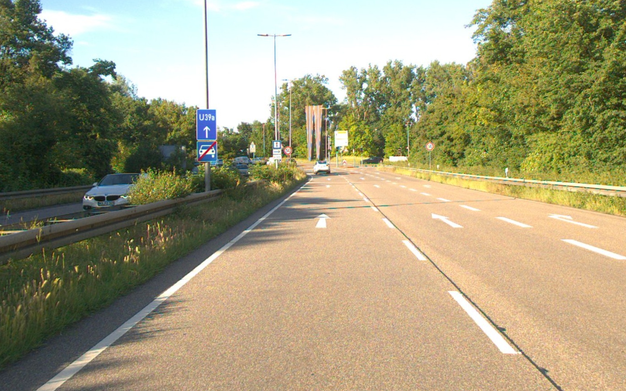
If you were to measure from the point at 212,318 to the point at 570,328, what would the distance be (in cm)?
355

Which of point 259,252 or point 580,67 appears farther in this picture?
point 580,67

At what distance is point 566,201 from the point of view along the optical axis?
25.9 metres

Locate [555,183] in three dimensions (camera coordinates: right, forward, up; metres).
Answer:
(9.50, 28.44, 0.44)

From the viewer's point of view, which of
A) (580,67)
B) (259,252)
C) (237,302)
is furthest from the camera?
(580,67)

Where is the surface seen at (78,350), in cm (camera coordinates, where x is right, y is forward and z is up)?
(-194, 623, -122)

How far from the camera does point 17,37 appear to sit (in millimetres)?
62082

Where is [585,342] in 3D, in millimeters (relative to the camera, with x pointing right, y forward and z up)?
(2410, 6464, -1242)

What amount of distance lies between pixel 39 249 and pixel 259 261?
410 centimetres

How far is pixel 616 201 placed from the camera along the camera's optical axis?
72.8 feet

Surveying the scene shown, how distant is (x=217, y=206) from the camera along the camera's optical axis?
20.5 m

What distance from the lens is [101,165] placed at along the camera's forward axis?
69259 mm

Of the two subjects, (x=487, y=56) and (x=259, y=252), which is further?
(x=487, y=56)

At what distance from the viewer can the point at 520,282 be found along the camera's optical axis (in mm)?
9717

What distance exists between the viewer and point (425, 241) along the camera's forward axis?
14.8 metres

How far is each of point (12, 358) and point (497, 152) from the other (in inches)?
2003

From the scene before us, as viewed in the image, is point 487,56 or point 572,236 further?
point 487,56

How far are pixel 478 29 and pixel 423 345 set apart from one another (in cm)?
5186

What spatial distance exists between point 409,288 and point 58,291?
4.18 m

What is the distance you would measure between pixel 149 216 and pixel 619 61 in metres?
23.7

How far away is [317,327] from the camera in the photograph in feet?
23.1

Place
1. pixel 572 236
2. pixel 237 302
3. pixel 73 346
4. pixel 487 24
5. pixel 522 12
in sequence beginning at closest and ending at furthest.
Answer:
1. pixel 73 346
2. pixel 237 302
3. pixel 572 236
4. pixel 522 12
5. pixel 487 24

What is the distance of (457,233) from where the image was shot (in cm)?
1630
